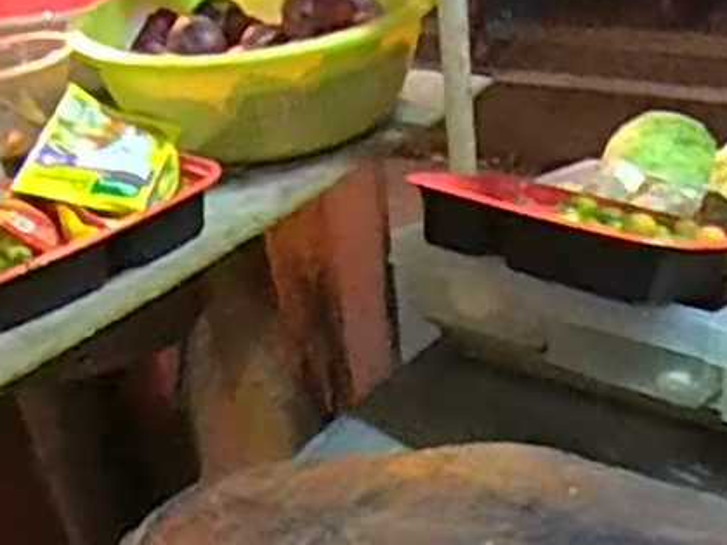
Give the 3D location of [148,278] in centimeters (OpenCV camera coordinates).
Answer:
(-14.2, 0.4, 76.4)

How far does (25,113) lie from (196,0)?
0.238 meters

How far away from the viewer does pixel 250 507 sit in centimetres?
61.8

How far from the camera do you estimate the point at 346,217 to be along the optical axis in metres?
1.728

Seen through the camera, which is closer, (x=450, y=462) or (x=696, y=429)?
(x=450, y=462)

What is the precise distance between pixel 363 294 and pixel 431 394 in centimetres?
86.7

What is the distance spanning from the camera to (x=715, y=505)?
0.605 metres

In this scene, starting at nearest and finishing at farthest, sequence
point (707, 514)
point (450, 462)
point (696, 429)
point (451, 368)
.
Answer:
point (707, 514), point (450, 462), point (696, 429), point (451, 368)

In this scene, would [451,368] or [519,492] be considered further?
[451,368]

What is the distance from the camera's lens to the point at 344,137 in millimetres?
935

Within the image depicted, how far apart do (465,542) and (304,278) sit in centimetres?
115.5

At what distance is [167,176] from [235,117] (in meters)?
0.074

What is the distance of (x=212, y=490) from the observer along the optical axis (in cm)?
63.1

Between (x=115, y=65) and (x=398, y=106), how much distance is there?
0.232m

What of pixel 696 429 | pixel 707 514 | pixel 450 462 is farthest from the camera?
pixel 696 429

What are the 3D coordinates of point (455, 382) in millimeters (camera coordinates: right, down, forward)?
(73, 88, 917)

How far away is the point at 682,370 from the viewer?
734mm

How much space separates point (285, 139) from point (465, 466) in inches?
13.47

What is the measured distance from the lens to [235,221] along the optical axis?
2.713 feet

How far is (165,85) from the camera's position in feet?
2.925

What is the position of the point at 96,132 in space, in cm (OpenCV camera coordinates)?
(-19.6, -10.2, 85.6)

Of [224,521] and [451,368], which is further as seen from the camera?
[451,368]

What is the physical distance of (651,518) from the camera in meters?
0.589
